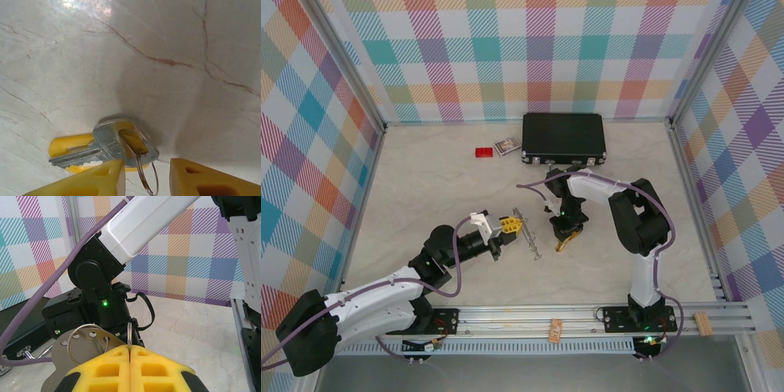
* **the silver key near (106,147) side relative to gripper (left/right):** left
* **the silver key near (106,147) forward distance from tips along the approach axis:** 0.6 cm
